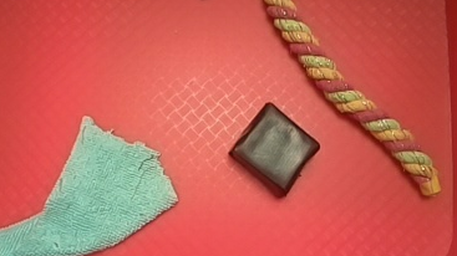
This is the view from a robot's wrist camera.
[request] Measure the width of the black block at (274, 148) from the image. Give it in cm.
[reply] ~4.9 cm
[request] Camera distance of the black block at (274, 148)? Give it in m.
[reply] ~0.296 m
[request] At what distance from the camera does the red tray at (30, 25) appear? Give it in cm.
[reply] ~32.8 cm
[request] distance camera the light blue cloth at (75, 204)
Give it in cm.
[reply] ~30.8 cm
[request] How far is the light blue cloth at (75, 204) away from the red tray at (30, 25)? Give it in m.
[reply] ~0.152 m
